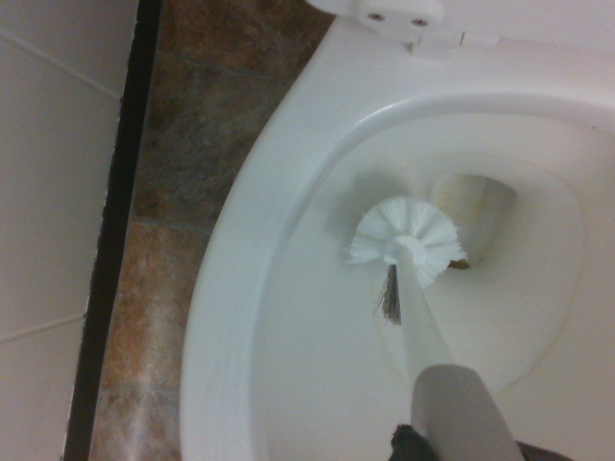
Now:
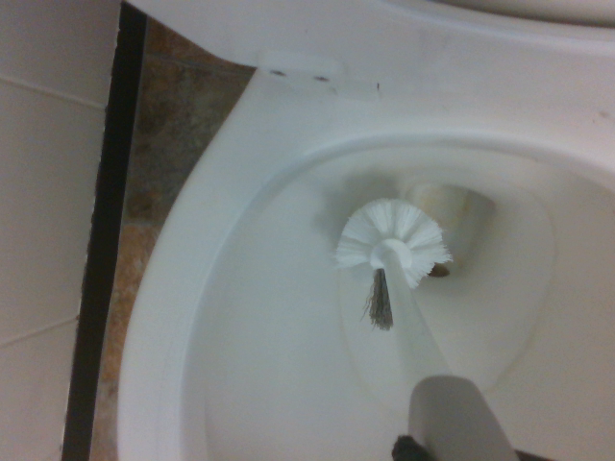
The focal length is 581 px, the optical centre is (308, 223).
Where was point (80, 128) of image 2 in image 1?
[94, 119]
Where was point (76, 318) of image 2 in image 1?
[83, 316]
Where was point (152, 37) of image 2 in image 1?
[164, 34]
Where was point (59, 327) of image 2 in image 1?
[66, 325]
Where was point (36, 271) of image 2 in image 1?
[48, 262]
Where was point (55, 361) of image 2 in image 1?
[61, 361]
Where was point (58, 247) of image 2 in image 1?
[69, 239]
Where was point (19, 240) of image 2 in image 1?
[35, 227]
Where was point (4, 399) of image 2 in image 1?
[13, 396]
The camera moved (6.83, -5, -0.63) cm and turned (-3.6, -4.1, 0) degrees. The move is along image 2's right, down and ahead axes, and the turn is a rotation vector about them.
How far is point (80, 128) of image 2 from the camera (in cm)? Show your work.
In image 1: (94, 119)
Lens distortion: small
With the camera's turn undone = (94, 119) rotated by (3.6, 4.1, 0) degrees = (138, 84)
Shift in x = 138 - 80 = 58 px
Pixels from centre = 138 - 308 = -170 px
Depth = (focal length · move right - pixels from centre · move ahead) / shift = (581 · 6.83 - (-170) · (-0.63)) / 58 = (3968.23 - 107.1) / 58 = 3861.13 / 58 = 66.6 cm
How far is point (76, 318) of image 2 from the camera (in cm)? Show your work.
In image 1: (83, 316)
Lens distortion: small
With the camera's turn undone = (83, 316) rotated by (3.6, 4.1, 0) degrees = (131, 277)
Shift in x = 131 - 76 = 55 px
Pixels from centre = 131 - 308 = -177 px
Depth = (focal length · move right - pixels from centre · move ahead) / shift = (581 · 6.83 - (-177) · (-0.63)) / 55 = (3968.23 - 111.51) / 55 = 3856.72 / 55 = 70.1 cm
